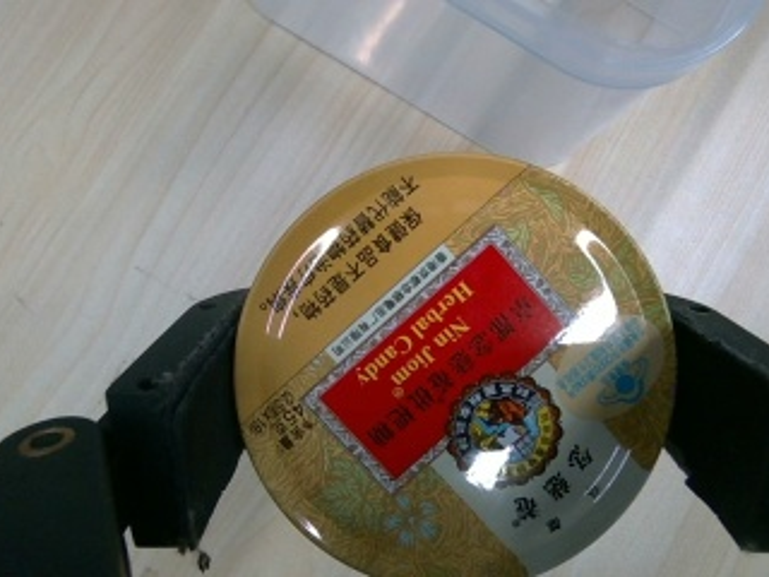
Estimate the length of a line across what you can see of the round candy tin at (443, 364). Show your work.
Actual size ≈ 6.6 cm
Endpoints: (236, 364), (674, 364)
Size in pixels = 674 − 236 = 438 px
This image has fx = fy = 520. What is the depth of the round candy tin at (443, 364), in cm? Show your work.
Distance from the camera = focal length × actual size / size in pixels = 520 × 6.6 / 438 = 7.8 cm
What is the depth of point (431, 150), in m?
0.231
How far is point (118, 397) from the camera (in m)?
0.064
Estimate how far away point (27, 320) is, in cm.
22.1
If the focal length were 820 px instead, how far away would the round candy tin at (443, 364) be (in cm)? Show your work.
Distance from the camera = focal length × actual size / size in pixels = 820 × 6.6 / 438 = 12.4 cm
